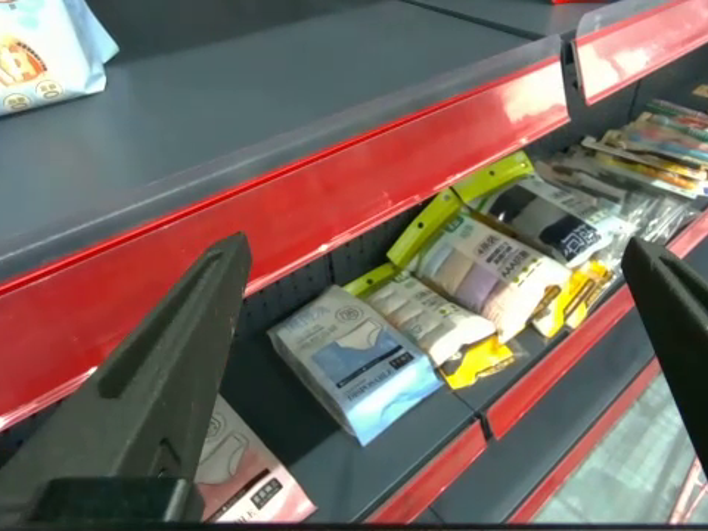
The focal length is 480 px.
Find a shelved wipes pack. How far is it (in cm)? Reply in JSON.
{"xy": [360, 363], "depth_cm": 57.5}
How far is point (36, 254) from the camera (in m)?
0.152
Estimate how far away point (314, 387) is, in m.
0.576
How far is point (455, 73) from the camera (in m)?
0.242
